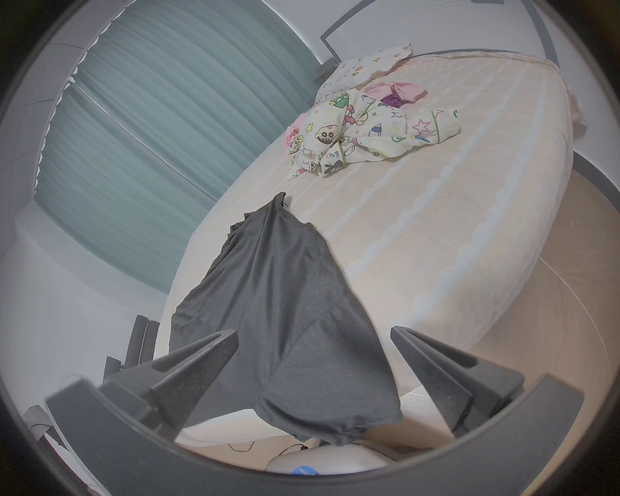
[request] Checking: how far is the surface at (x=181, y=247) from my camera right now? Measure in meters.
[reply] 1.709 meters.
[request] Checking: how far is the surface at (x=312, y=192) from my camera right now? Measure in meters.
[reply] 0.334 meters.
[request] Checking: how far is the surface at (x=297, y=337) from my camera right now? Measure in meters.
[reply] 0.170 meters.
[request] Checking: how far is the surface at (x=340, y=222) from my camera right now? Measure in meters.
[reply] 0.239 meters.
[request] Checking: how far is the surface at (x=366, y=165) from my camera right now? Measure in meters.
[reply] 0.273 meters.
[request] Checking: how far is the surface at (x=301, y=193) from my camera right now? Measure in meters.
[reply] 0.363 meters.
